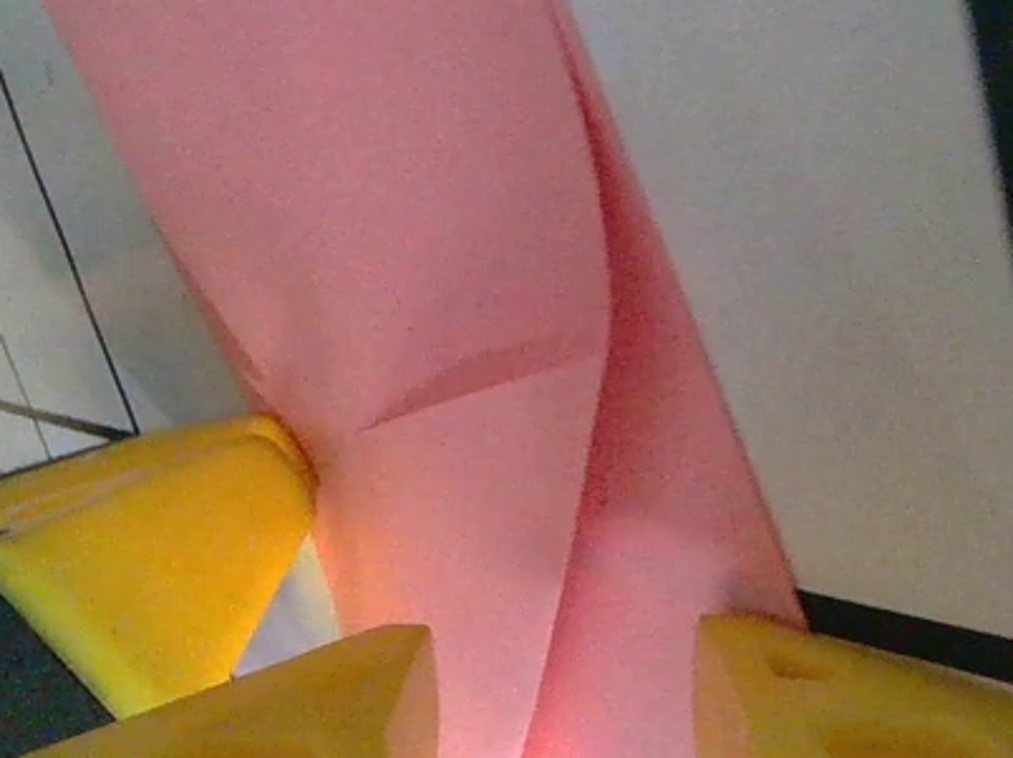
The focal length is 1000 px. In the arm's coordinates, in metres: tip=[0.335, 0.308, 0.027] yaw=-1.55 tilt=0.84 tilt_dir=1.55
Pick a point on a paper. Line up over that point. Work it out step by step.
Paper: at (313, 144)
Where the gripper would land: (653, 607)
Error right in the picture ≈ -0.053 m
Error up in the picture ≈ 0.039 m
Picture right, in the arm's axes = (cos(yaw), sin(yaw)) = (cos(-1.55), sin(-1.55)) = (0.021, -1.000)
Picture up, in the arm's axes = (-sin(yaw), cos(yaw)) = (1.000, 0.021)
Move = error right × picture right + error up × picture up = -0.053 × (0.021, -1.000) + 0.039 × (1.000, 0.021) = (0.038, 0.054) m
New position = tip + move = (0.335, 0.308) + (0.038, 0.054) = (0.373, 0.362) m
Length of the move = √(0.038² + 0.054²) = 0.066 m
Lined up before moving (within 0.02 m)? 0.066 ≥ 0.02, so no
